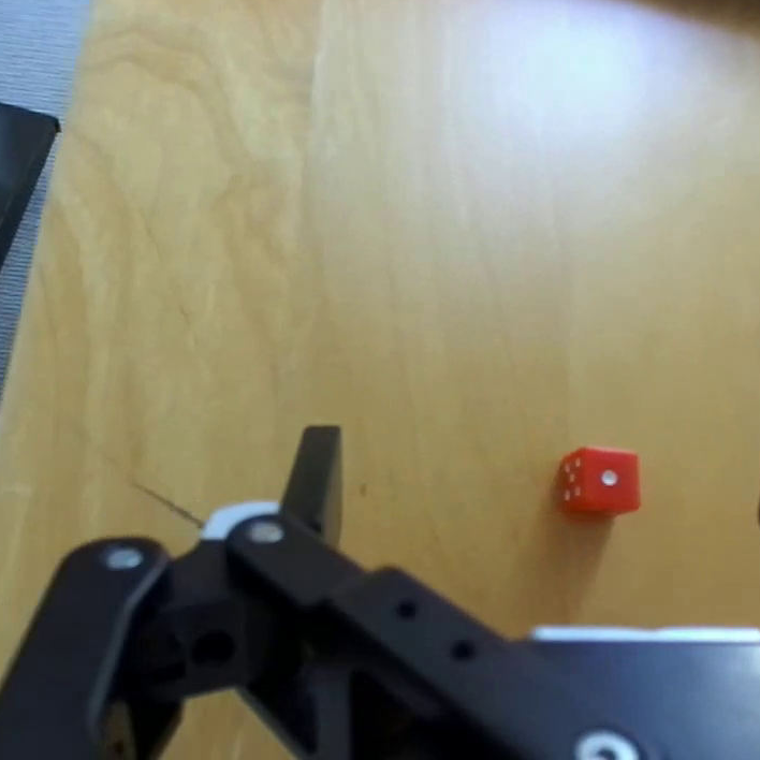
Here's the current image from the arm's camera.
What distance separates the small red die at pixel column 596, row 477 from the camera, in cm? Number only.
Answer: 19.5
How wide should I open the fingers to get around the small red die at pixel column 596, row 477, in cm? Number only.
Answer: 2.0
